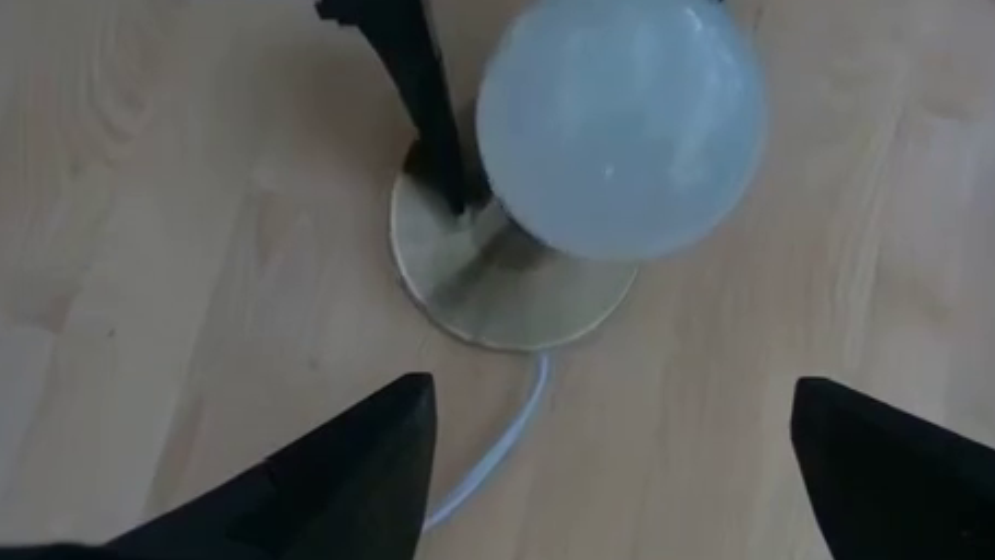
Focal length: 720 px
* **the lightbulb at (622, 114) fingertip range:** 69 mm
